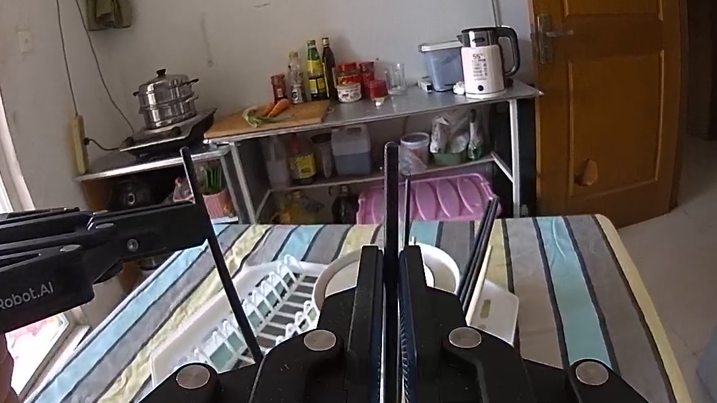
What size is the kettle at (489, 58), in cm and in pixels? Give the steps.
Physical size ≈ 23.4 cm
Edge pixels: (486, 27), (494, 95)
Size in the image = √((494 - 486)² + (95 - 27)²) = 68 px
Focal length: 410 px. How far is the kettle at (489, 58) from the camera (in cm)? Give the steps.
Distance = focal length × physical size / size in the image = 410 × 23.4 / 68 = 141.1 cm
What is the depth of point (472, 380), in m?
0.07
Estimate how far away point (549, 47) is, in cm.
139.7
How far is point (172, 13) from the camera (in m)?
1.62
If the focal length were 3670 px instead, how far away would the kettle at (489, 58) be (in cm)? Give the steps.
Distance = focal length × physical size / size in the image = 3670 × 23.4 / 68 = 1262.9 cm
